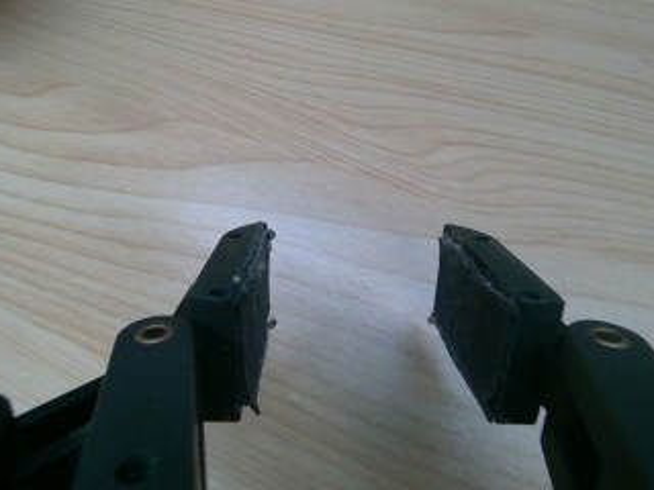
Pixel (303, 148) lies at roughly 15.5 cm from the camera.
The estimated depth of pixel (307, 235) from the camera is 13.6 cm.
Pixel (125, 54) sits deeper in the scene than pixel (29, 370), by 6.7 cm.
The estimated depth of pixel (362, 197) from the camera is 14.3 cm.
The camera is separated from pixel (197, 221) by 14.0 cm.
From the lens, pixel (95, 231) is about 14.0 cm away.
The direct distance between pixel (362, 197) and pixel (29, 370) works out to 10.8 cm.
